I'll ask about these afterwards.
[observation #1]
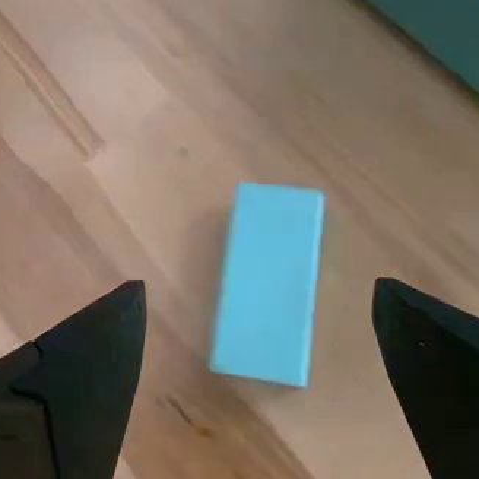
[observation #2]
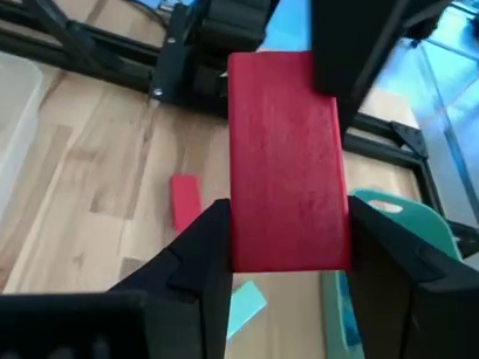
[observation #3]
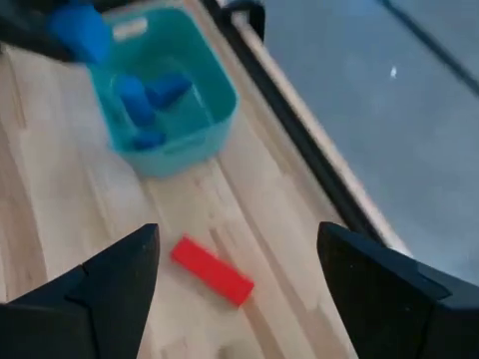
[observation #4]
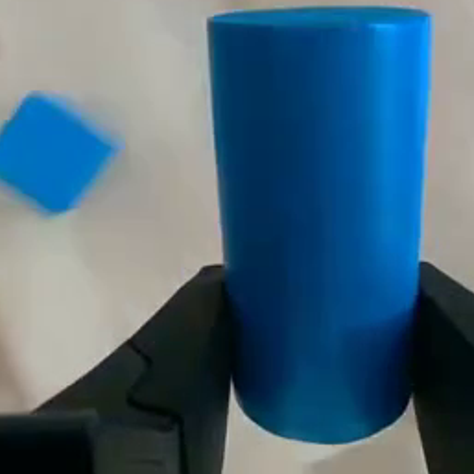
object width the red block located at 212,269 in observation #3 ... 0.03m
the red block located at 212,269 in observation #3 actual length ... 0.09m
